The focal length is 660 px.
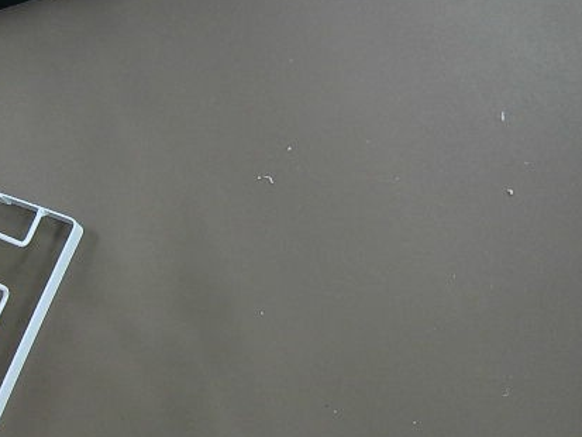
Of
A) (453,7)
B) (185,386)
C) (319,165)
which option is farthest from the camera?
(453,7)

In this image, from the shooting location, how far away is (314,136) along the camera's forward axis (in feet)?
1.50

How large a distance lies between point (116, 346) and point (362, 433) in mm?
165

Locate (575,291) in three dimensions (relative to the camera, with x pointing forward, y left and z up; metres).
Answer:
(0.418, -0.181, -0.046)

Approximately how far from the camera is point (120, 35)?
0.49 metres

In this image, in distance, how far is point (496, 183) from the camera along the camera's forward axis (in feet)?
1.45

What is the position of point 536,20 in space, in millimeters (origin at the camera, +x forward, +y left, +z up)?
(484, -175, 141)

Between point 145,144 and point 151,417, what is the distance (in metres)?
0.19

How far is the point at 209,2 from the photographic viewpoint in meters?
0.50

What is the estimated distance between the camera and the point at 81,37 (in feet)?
1.61

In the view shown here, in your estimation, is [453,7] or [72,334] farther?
[453,7]

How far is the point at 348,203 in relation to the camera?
441 millimetres

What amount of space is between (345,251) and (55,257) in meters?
0.19

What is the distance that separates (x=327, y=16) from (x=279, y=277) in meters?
0.20

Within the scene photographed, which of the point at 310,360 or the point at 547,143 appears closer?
the point at 310,360

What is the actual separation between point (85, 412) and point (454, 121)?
311 mm

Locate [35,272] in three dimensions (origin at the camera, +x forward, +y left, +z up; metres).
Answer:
(0.429, 0.169, -0.036)

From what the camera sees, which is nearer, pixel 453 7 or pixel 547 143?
pixel 547 143

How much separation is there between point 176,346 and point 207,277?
4.9 cm

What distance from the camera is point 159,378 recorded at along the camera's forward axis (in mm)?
406

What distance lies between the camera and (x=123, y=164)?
45.5 cm

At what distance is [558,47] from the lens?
47.6cm

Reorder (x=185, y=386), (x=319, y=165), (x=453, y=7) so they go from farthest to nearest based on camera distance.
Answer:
(x=453, y=7) > (x=319, y=165) > (x=185, y=386)
